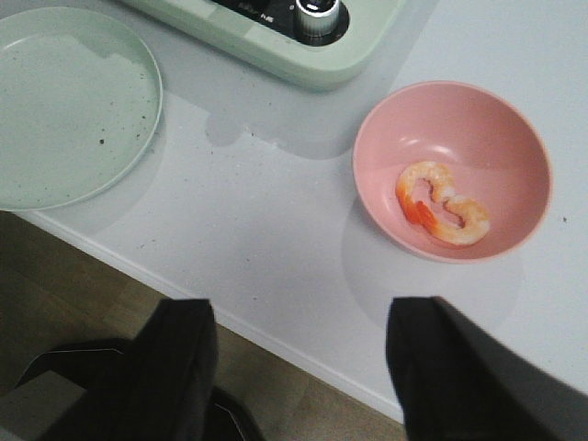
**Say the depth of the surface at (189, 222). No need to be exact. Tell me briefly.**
Around 350 mm.

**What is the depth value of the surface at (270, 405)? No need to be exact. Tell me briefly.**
Somewhere near 1052 mm.

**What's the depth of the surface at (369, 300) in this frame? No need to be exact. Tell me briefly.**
Around 334 mm.

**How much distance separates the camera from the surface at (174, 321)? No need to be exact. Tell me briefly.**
99 mm, roughly.

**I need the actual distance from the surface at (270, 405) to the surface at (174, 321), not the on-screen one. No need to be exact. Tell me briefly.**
The distance is about 1045 mm.

